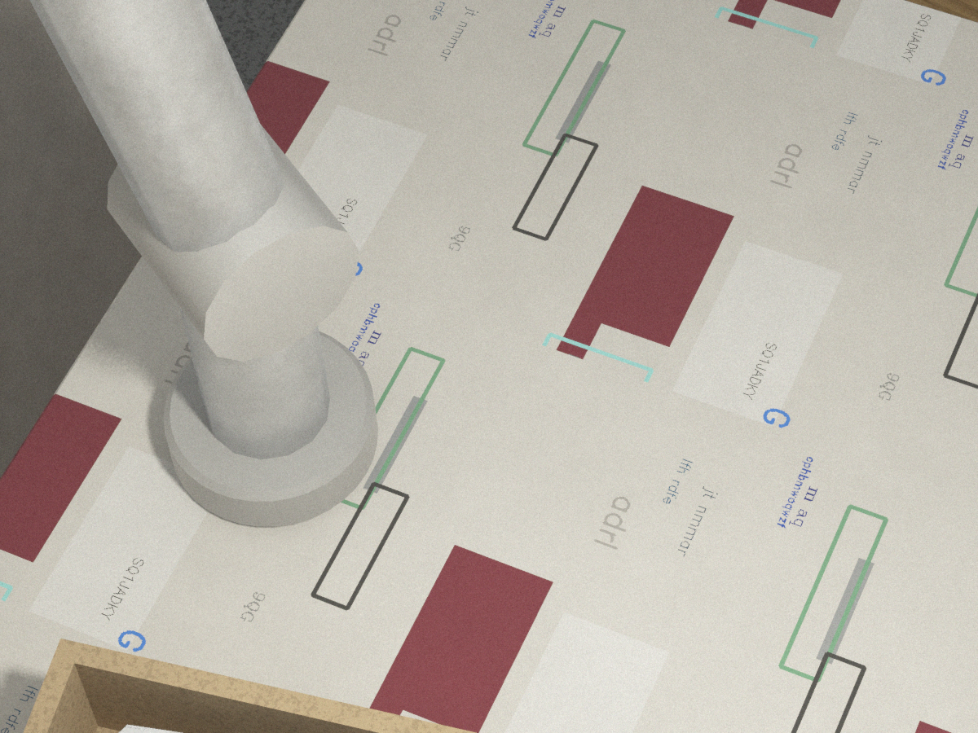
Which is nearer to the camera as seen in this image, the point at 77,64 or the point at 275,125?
the point at 77,64

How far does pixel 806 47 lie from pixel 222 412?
1.484 feet

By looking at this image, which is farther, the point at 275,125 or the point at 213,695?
the point at 275,125

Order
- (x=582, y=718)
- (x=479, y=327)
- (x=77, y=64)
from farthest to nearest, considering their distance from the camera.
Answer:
(x=479, y=327), (x=582, y=718), (x=77, y=64)

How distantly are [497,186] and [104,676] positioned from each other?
0.406m

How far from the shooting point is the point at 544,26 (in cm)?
159.9

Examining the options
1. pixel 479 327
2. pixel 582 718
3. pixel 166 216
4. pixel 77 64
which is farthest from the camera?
pixel 479 327

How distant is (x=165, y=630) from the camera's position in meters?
1.380

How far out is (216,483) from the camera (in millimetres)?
1388

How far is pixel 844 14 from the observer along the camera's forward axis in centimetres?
159.5

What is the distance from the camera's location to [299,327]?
1.285 metres

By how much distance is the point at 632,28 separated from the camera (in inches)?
62.83

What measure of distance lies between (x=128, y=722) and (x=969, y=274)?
0.537 meters

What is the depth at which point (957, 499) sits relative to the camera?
1.405 m

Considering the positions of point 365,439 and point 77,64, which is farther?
point 365,439

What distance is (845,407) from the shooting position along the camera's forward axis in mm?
1440

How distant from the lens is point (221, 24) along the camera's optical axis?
8.462ft

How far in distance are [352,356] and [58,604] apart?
0.208 meters

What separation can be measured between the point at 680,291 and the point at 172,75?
45.3 cm

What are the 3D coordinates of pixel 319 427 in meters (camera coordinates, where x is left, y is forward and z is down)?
(0.091, 1.402, 0.033)

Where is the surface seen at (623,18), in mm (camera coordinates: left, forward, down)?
(-83, 1600, -214)

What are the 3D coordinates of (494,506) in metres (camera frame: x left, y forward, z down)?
(-0.003, 1.414, 0.076)

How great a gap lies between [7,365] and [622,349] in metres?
0.701
